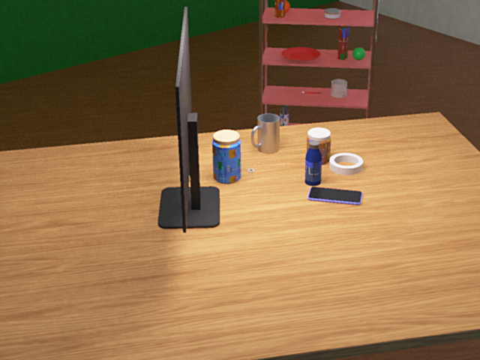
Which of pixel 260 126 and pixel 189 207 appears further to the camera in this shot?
pixel 260 126

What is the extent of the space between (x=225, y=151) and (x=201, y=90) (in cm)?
282.0

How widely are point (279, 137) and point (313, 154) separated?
258 mm

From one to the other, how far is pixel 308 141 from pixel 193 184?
0.448m

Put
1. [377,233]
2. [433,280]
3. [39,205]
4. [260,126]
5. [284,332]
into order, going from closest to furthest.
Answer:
[284,332], [433,280], [377,233], [39,205], [260,126]

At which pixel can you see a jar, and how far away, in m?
(226, 157), 2.331 m

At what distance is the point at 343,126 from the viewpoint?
2729 mm

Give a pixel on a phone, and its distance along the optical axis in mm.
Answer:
[335,196], 2294 mm

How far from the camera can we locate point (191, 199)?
2.214m

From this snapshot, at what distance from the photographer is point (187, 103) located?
214.5cm

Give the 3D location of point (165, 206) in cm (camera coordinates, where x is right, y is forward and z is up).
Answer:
(-20.9, 224.9, -7.5)

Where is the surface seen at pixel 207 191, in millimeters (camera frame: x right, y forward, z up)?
(-95, 2321, -34)

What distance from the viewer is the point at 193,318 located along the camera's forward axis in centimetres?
182.6

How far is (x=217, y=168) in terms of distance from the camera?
2.361 m

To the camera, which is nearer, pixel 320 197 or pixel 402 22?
pixel 320 197

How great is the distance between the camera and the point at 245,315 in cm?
183.3

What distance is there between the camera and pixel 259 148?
255.8 cm

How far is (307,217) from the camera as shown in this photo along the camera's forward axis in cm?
221.0

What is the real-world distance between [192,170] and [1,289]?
1.912 ft
